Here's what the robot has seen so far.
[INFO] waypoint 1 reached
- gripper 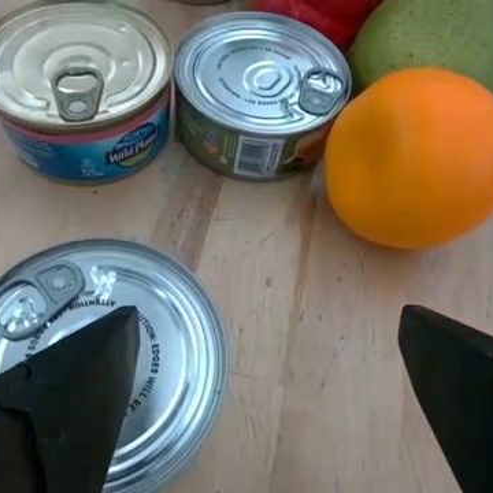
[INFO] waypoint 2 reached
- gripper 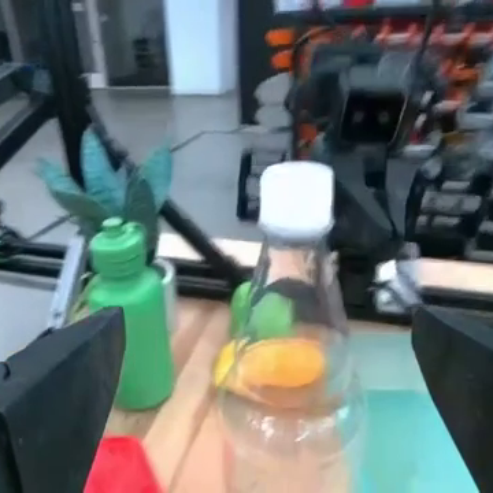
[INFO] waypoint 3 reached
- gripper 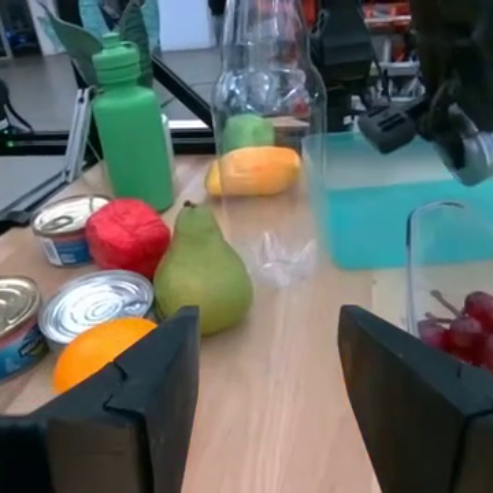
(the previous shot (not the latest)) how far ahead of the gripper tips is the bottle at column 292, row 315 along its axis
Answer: About 81 mm
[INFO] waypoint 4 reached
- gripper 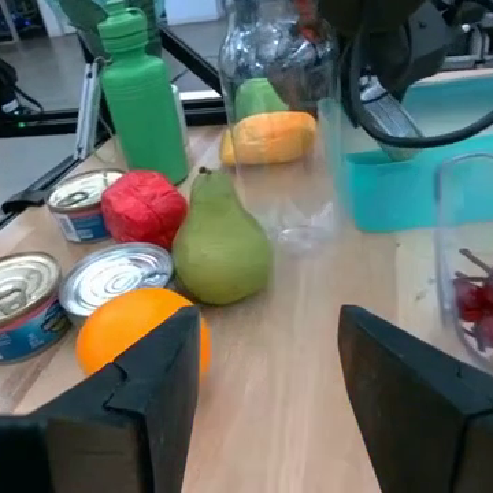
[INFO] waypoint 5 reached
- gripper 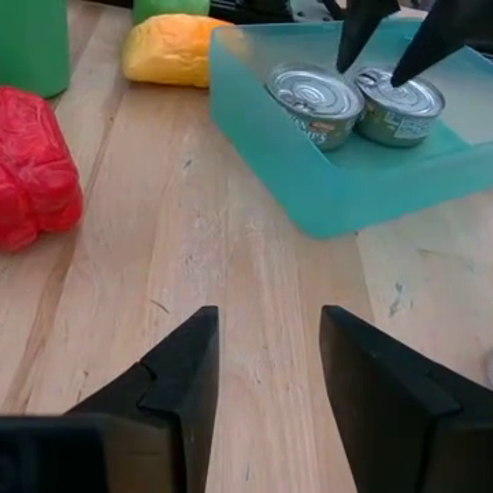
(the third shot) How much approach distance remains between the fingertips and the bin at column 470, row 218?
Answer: About 257 mm
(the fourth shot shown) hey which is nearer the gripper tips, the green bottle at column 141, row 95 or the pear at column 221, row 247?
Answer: The pear
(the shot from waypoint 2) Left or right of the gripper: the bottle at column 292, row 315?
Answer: Right
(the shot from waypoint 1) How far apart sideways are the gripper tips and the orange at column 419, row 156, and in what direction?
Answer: Right 60 mm
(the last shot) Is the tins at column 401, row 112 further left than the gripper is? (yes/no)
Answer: No
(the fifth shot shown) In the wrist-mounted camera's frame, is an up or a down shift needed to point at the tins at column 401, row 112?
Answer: Up
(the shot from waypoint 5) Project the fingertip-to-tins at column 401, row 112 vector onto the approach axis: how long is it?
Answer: About 299 mm
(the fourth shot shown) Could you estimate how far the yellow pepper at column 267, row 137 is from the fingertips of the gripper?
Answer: About 237 mm
